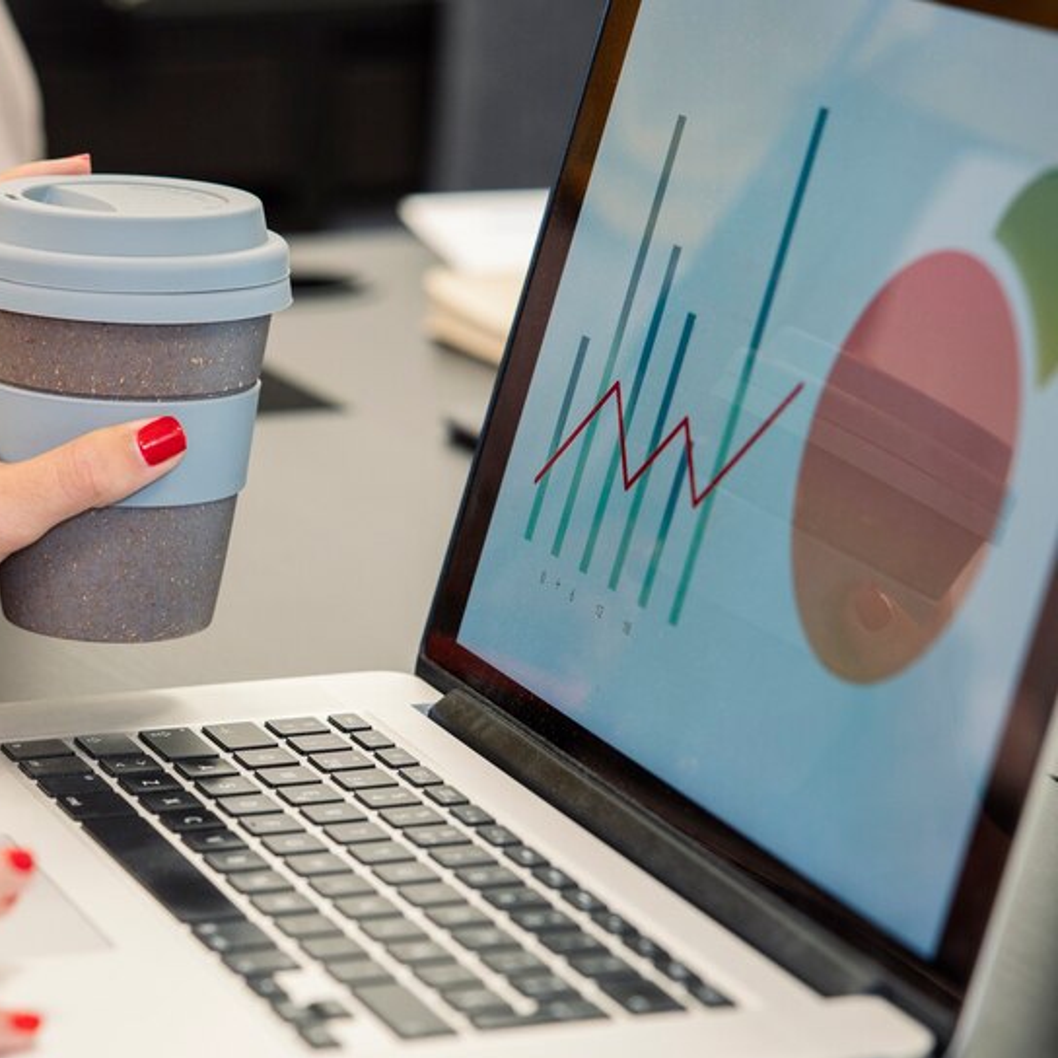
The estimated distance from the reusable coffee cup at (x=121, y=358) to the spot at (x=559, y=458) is 5.5 inches.
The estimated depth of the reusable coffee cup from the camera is 38.8 inches.
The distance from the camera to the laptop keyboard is 36.4 inches.
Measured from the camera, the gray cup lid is 38.2 inches away.
